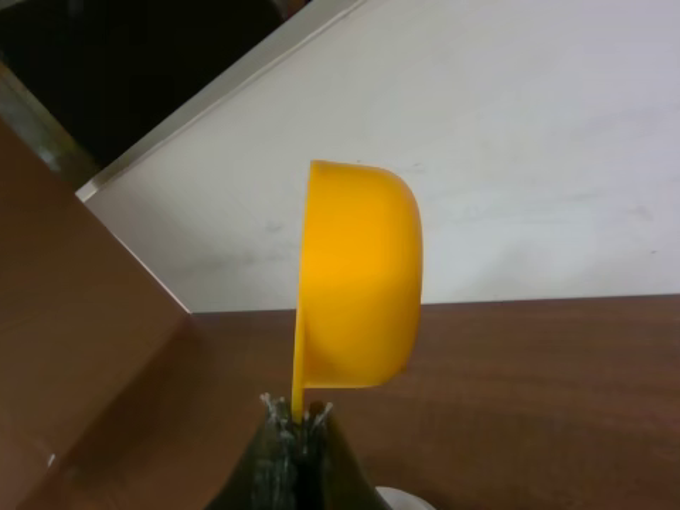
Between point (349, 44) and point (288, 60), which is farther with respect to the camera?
point (288, 60)

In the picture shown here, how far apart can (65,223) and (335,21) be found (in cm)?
82.2

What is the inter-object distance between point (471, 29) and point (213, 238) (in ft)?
1.879

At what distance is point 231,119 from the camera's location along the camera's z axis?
0.579 m

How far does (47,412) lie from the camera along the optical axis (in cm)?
87.9

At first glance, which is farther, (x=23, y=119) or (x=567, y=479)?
(x=23, y=119)

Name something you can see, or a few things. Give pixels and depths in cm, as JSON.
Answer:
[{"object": "scoop", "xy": [356, 276], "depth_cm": 9.5}]

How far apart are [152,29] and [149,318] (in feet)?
2.281

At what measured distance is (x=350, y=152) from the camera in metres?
0.521

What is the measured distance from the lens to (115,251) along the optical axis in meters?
1.032

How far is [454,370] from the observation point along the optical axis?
0.522 m

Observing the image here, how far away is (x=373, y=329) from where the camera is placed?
0.097m

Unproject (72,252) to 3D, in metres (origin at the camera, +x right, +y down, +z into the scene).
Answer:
(-0.585, -0.005, 0.963)

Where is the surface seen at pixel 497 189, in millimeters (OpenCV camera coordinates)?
(154, -65, 462)

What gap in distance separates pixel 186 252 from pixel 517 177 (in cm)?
67.1

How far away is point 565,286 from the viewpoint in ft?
1.655

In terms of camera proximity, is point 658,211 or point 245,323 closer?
point 658,211

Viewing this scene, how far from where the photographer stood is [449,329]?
576mm
